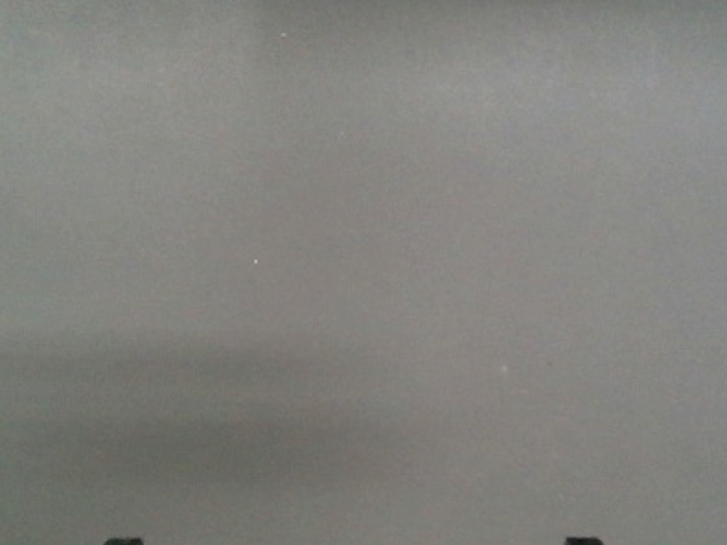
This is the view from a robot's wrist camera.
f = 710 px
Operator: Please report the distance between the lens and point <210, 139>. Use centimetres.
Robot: Its depth is about 55.5 centimetres.
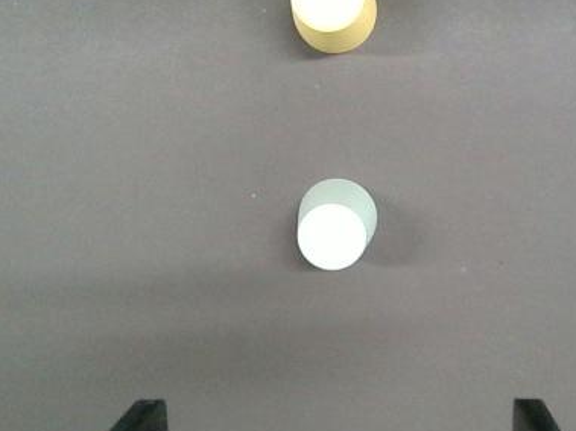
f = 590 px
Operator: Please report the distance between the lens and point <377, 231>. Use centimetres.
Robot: Its depth is about 56.6 centimetres.
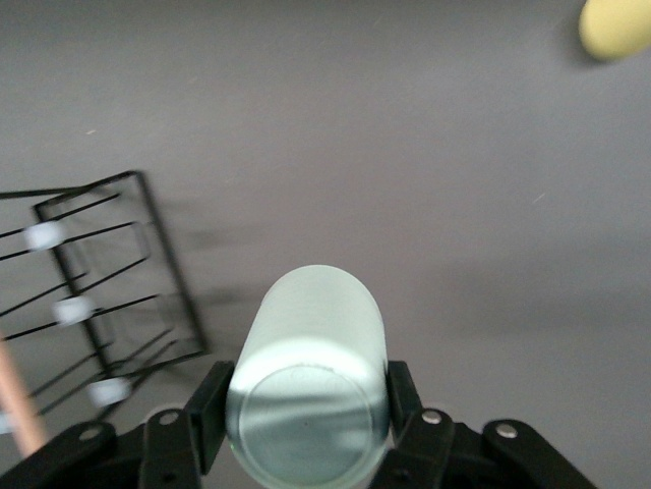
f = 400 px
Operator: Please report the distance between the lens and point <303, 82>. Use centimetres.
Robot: Its depth is about 41.0 centimetres.
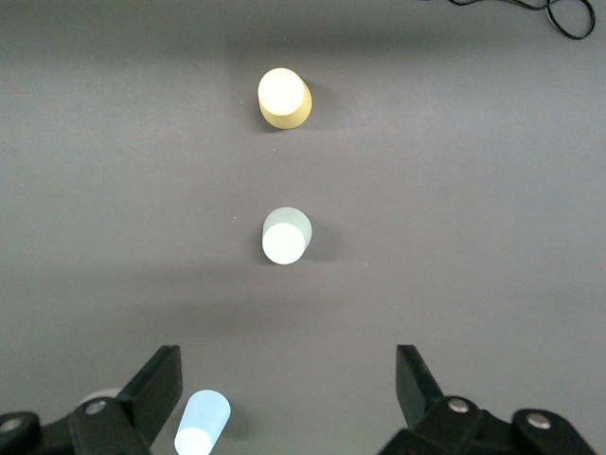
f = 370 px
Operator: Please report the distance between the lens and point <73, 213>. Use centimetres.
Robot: Its depth is about 57.0 centimetres.
